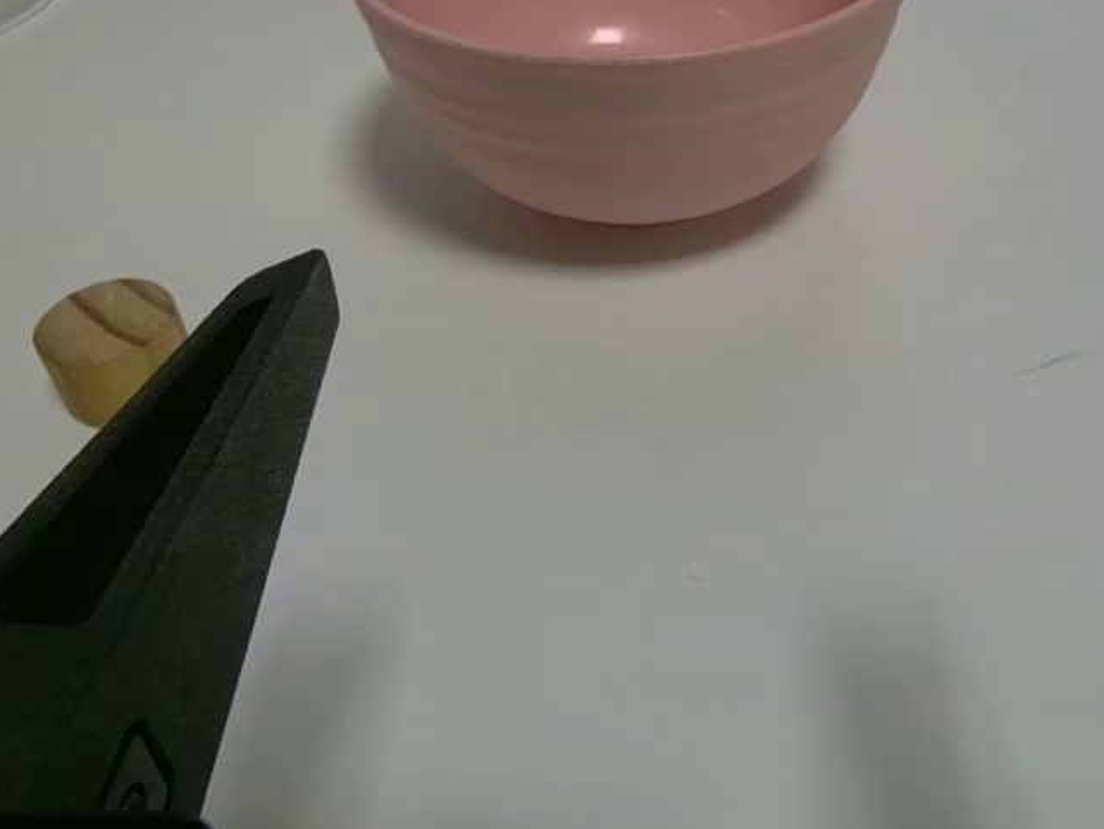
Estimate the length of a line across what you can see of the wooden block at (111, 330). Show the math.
Actual size ≈ 3.2 cm
Edges: (56, 388), (155, 285)
Size in the image = √((155 - 56)² + (388 - 285)²) = 143 px
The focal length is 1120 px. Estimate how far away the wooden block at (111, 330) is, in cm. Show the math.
Depth = focal length × actual size / size in the image = 1120 × 3.2 / 143 = 25.1 cm
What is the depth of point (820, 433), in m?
0.26
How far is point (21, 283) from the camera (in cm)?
31.0
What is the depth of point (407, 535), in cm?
24.0
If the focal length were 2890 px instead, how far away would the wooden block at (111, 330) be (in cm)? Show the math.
Depth = focal length × actual size / size in the image = 2890 × 3.2 / 143 = 64.7 cm
